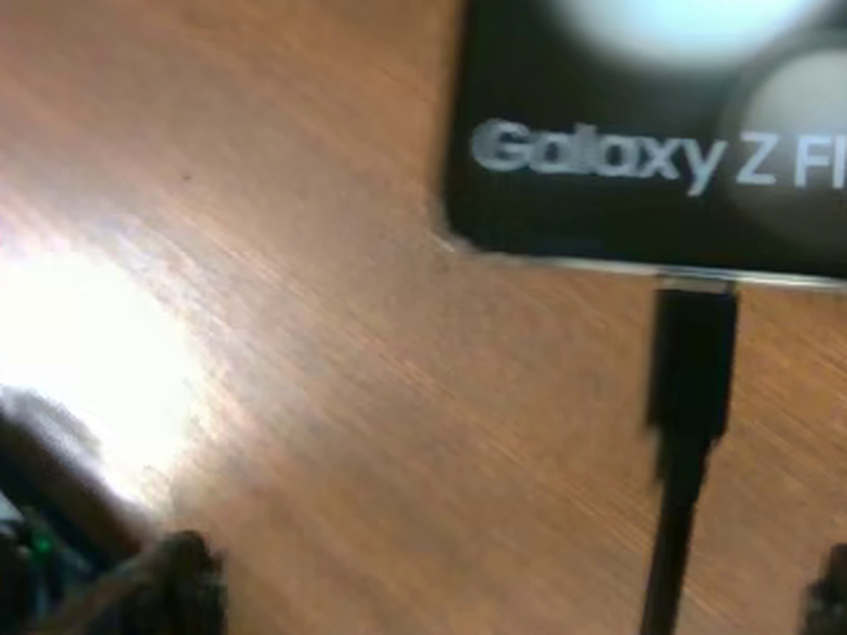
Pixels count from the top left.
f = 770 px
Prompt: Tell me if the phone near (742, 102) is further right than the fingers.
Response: Yes

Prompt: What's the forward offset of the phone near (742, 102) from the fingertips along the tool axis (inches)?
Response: 1.0 inches in the pointing direction.

